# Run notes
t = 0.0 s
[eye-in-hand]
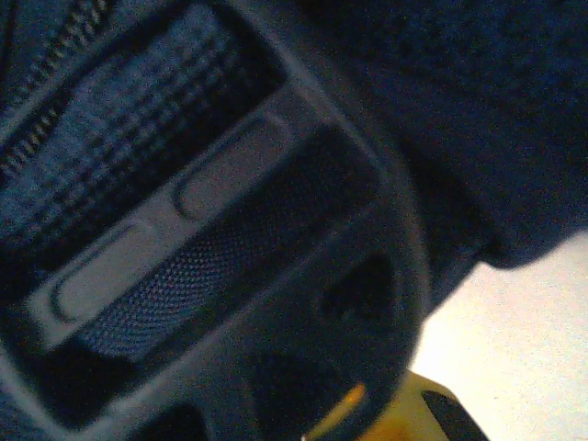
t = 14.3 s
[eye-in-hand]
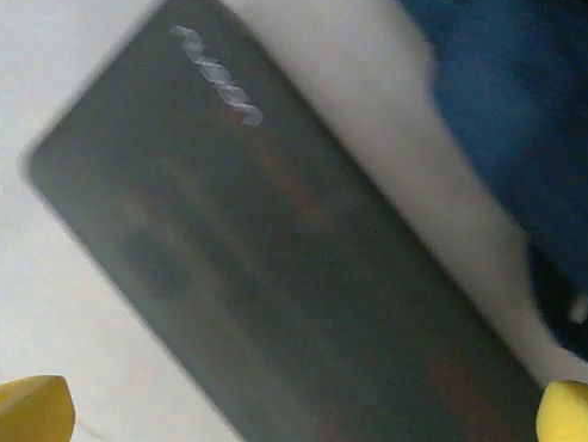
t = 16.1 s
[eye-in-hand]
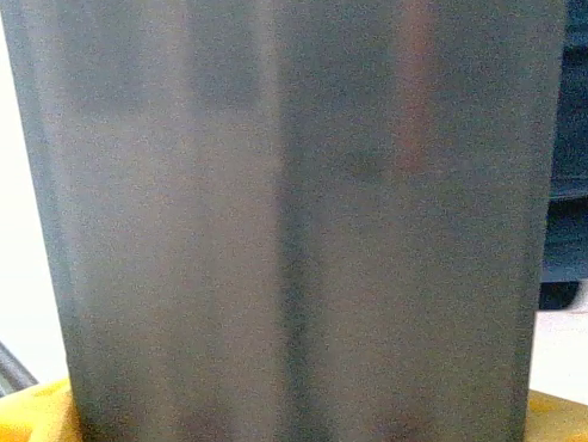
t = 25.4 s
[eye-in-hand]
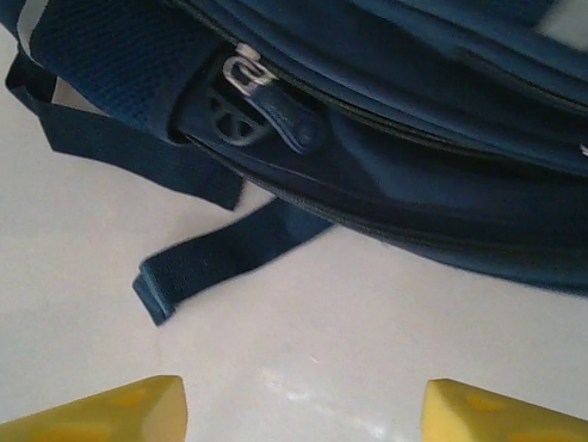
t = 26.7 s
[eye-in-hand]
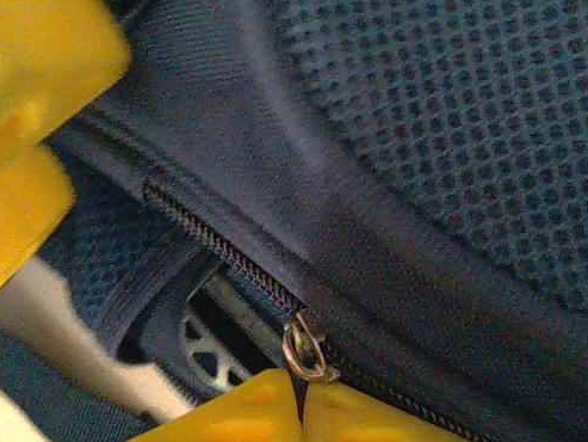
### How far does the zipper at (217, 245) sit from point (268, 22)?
That's roughly 40 mm.

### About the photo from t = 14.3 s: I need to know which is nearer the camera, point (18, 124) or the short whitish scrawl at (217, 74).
The short whitish scrawl at (217, 74) is closest.

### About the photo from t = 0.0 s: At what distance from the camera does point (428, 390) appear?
I'd say 64 mm.

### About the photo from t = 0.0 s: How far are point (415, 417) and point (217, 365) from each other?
Around 32 mm.

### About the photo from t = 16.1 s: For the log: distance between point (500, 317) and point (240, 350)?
Looks like 34 mm.

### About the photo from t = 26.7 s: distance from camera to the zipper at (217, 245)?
Maybe 89 mm.

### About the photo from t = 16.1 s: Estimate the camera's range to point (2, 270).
It's about 403 mm away.

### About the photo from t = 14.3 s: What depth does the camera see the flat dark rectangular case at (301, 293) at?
The flat dark rectangular case at (301, 293) sits about 118 mm away.

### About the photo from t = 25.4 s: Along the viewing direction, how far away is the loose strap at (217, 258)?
Looks like 206 mm.

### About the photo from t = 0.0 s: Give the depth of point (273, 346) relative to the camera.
About 54 mm.

